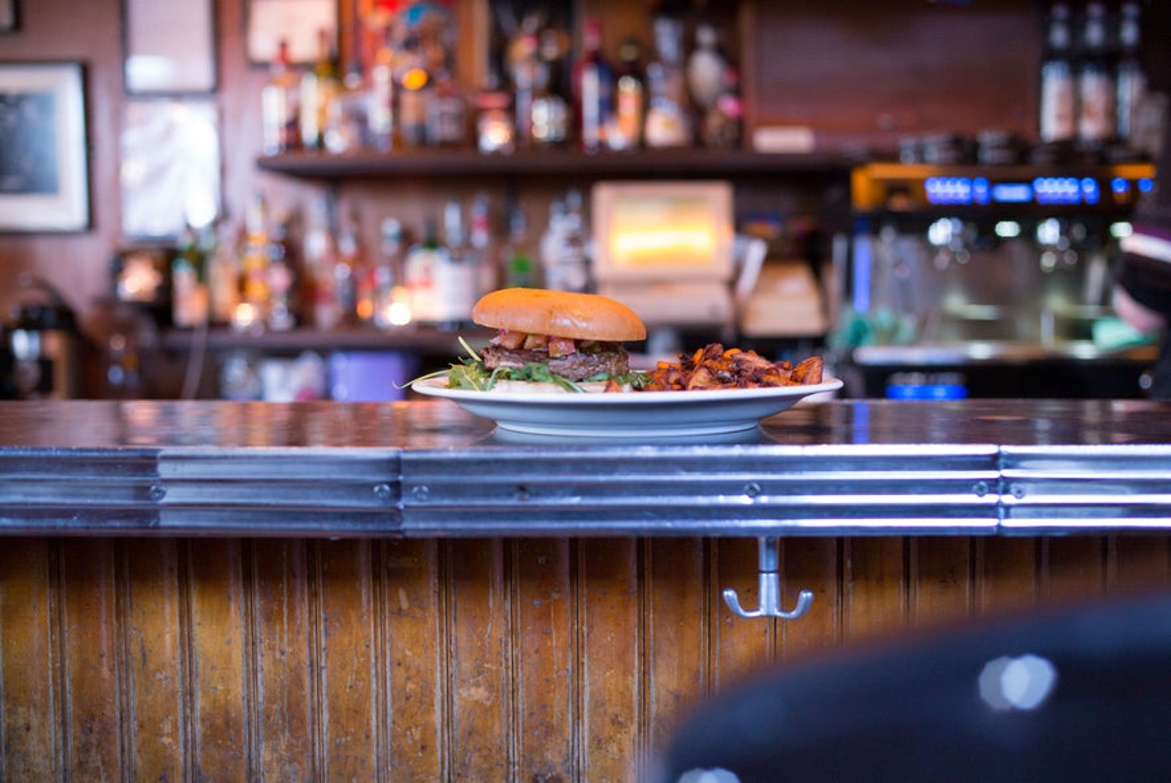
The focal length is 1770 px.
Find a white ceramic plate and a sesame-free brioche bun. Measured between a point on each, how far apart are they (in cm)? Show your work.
White ceramic plate: at (626, 408), depth ~ 110.4 cm
Sesame-free brioche bun: at (558, 315), depth ~ 114.4 cm
Gap in the image plane ~ 7.3 cm
Depth gap = 114.4 - 110.4 = 4.0 cm
Straight-line distance = sqrt(gap in the image plane**2 + depth gap**2) = sqrt(7.3**2 + 4.0**2) = 8.3 cm
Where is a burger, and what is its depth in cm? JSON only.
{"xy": [551, 343], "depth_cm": 116.9}
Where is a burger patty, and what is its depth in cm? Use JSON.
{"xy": [561, 362], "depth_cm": 116.5}
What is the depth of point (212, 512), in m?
1.101
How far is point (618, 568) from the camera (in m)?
1.210
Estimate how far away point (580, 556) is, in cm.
120.7
